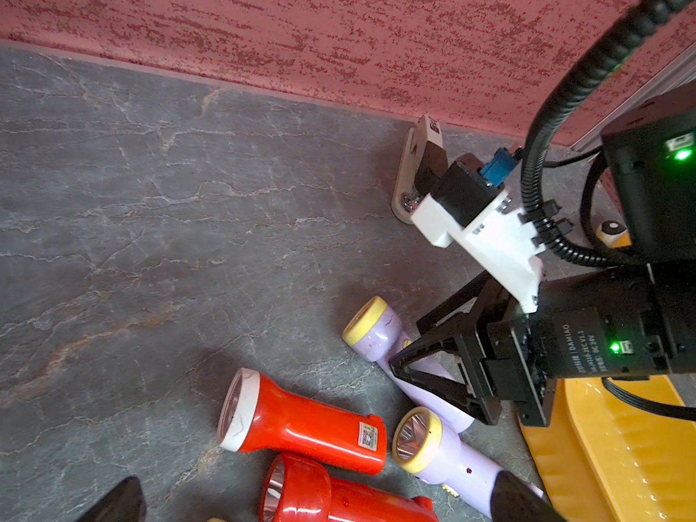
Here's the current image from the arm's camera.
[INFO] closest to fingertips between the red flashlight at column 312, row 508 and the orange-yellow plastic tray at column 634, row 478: the red flashlight
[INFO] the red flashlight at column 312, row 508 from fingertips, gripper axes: left by 3 mm / down by 110 mm / forward by 67 mm
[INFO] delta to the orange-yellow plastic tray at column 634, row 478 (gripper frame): right by 329 mm / down by 236 mm / forward by 180 mm
